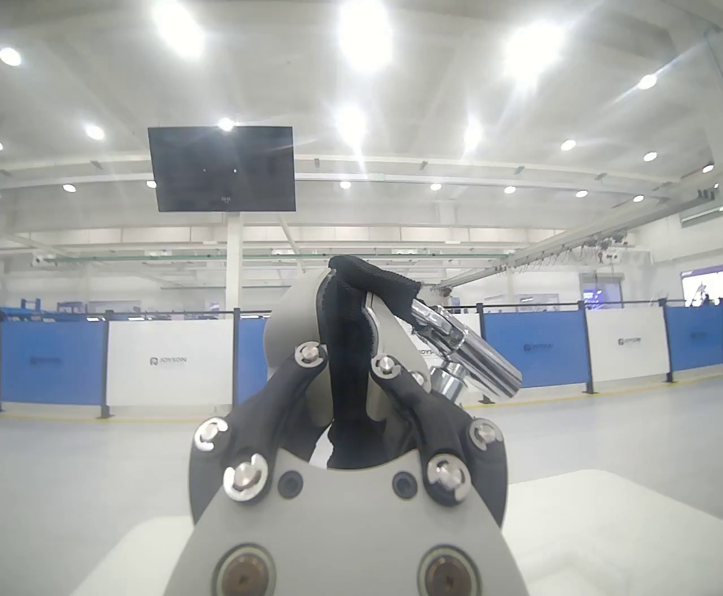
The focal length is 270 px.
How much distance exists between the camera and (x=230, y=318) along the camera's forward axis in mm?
3161

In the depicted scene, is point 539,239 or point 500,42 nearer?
point 500,42

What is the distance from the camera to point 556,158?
4.742 meters

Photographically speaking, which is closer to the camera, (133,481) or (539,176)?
(133,481)

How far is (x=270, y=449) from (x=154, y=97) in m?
5.206

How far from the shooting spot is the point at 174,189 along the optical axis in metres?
3.314

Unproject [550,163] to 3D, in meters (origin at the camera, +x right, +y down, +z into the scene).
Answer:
(3.728, -2.507, 4.837)

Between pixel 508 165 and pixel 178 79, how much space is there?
533.4 centimetres

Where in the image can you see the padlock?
(470, 350)

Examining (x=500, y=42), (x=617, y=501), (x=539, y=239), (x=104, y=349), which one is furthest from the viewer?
(x=539, y=239)

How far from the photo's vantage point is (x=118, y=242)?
511.8 centimetres

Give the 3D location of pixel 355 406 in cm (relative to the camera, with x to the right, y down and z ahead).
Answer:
(0.2, 4.4, 10.9)

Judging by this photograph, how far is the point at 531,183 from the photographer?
4.944m

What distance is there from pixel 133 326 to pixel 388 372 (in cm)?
383.7

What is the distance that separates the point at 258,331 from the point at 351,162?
3175 millimetres

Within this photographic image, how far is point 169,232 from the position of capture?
5154 mm

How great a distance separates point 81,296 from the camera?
5123 millimetres

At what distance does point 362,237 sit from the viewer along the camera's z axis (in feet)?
20.014
